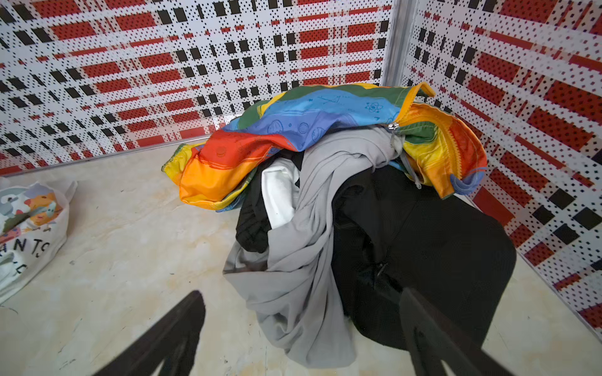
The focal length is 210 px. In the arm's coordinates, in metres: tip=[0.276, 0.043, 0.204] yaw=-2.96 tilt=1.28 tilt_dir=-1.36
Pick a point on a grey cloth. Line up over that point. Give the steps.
Grey cloth: pixel (308, 259)
Going straight down, the gripper lands at: (319, 372)
Offset right in the picture ~ -0.003 m
Offset up in the picture ~ 0.074 m
Picture right, in the arm's axes = (cos(yaw), sin(yaw)) = (cos(-2.96), sin(-2.96)) = (-0.984, -0.181)
Picture up, in the arm's axes = (-sin(yaw), cos(yaw)) = (0.181, -0.984)
Move = offset right * picture right + offset up * picture up = -0.003 * (-0.984, -0.181) + 0.074 * (0.181, -0.984) = (0.016, -0.072) m
Goal = tip + move = (0.276, 0.043) + (0.016, -0.072) = (0.292, -0.029) m
Length of the move = sqrt(0.016**2 + (-0.072)**2) = 0.074 m
Lined up to begin with (within 0.02 m)? 0.074 >= 0.02, so no
